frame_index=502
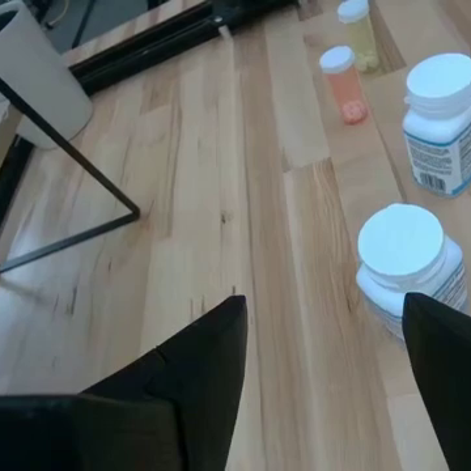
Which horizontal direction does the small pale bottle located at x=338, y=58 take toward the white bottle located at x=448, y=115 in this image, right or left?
right
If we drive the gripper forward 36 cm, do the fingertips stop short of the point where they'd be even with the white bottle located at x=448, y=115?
no
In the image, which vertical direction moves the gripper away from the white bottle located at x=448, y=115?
down
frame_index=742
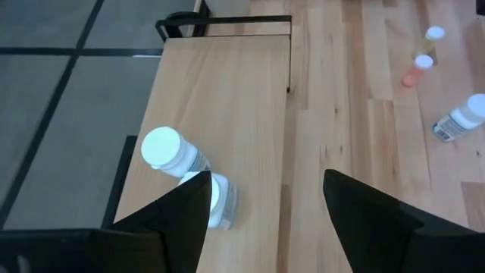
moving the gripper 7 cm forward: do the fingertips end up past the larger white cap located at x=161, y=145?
no
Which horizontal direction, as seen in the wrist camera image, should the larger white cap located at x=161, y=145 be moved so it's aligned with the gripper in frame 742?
right
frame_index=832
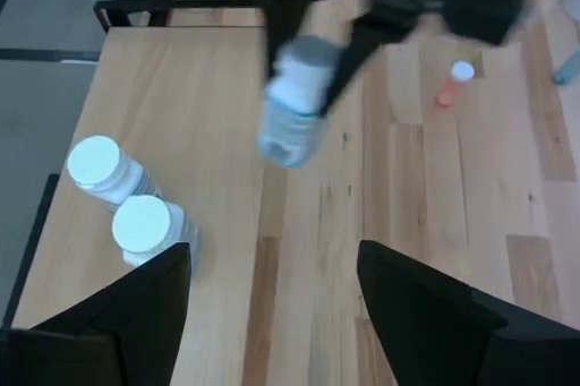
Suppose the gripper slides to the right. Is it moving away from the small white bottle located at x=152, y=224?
yes
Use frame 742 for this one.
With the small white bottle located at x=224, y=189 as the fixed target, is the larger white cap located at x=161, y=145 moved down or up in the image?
down
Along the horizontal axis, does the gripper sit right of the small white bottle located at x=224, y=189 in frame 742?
yes
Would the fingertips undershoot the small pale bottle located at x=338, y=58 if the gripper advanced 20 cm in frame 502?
yes
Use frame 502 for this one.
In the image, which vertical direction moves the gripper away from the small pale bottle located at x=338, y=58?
down
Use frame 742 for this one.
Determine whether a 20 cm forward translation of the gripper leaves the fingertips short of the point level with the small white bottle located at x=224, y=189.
no
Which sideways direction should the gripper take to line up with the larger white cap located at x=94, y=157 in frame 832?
left
